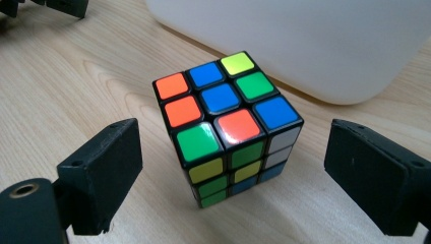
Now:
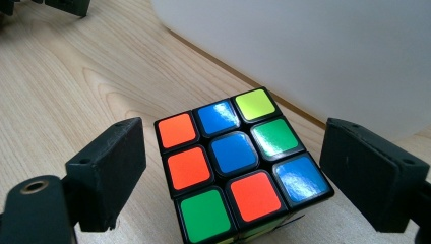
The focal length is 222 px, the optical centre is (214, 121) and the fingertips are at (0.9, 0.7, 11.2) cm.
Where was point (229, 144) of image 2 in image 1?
[216, 92]
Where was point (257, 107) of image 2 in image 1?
[239, 65]
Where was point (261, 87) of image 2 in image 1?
[243, 51]
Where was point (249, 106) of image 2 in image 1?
[233, 65]
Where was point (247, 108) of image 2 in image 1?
[231, 66]
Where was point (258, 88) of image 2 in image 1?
[240, 52]
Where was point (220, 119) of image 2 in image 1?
[208, 75]
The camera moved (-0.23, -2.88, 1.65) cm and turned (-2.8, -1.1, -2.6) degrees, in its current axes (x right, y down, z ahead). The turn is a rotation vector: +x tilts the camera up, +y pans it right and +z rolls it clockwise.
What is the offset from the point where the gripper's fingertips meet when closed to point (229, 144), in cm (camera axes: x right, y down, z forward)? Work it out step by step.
In image 1: (216, 92)
Lens distortion: small
With the camera's turn undone = (216, 92) rotated by (2.8, 1.1, 2.6) degrees = (222, 81)
Shift in y = 81 - 144 = -63 px
Pixels from centre = 81 - 121 = -40 px
Depth = (focal length * move down - pixels from centre * move ahead) / shift = (222 * (-2.88) - (-40) * 1.65) / (-63) = (-639.36 - (-66)) / (-63) = -573.36 / (-63) = 9.1 cm
Right of the camera = (x - centre x) * depth / focal length = (229 - 214) * 9.1 / 222 = 0.6 cm
Down from the camera = (y - centre y) * depth / focal length = (144 - 121) * 9.1 / 222 = 0.9 cm
Offset = (right, down, depth) - fingertips = (0.6, 0.9, 9.1) - (0.9, 0.7, 11.2) = (-0.3, 0.2, -2.1) cm
Between the fingers? yes
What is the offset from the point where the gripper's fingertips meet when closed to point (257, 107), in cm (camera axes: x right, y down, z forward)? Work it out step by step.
In image 1: (239, 65)
Lens distortion: small
With the camera's turn undone = (239, 65) rotated by (2.8, 1.1, 2.6) degrees = (247, 54)
Shift in y = 54 - 107 = -53 px
Pixels from centre = 54 - 121 = -67 px
Depth = (focal length * move down - pixels from centre * move ahead) / shift = (222 * (-2.88) - (-67) * 1.65) / (-53) = (-639.36 - (-110.55)) / (-53) = -528.81 / (-53) = 10.0 cm
Right of the camera = (x - centre x) * depth / focal length = (257 - 214) * 10.0 / 222 = 1.9 cm
Down from the camera = (y - centre y) * depth / focal length = (107 - 121) * 10.0 / 222 = -0.6 cm
Offset = (right, down, depth) - fingertips = (1.9, -0.6, 10.0) - (0.9, 0.7, 11.2) = (1.0, -1.3, -1.2) cm
Between the fingers? maybe
